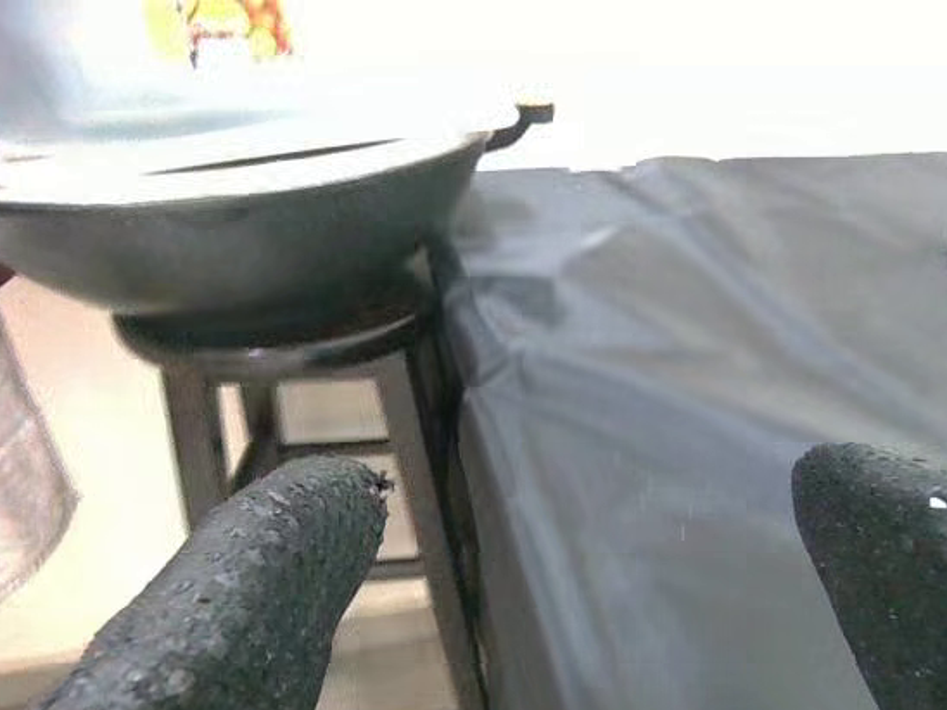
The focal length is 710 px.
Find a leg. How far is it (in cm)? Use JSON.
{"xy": [189, 393], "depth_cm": 51.6}
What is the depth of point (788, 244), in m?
0.502
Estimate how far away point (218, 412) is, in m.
0.539
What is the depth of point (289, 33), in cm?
40.1
